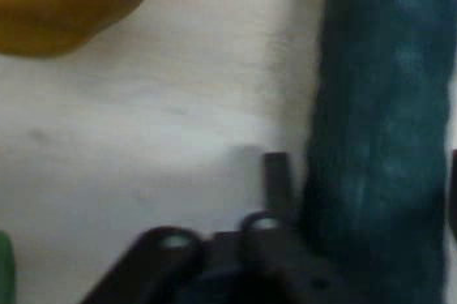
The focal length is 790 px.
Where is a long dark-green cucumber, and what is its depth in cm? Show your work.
Position in the image: (402, 54)
Edge pixels: (320, 42), (456, 54)
Span in the image = √((456 - 320)² + (54 - 42)²) = 137 px
Real span ≈ 3.0 cm
Distance from the camera = focal length × real span / span in the image = 790 × 3.0 / 137 = 17.3 cm
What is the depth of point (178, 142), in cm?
20.2
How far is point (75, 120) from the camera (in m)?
0.20
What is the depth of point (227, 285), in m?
0.14
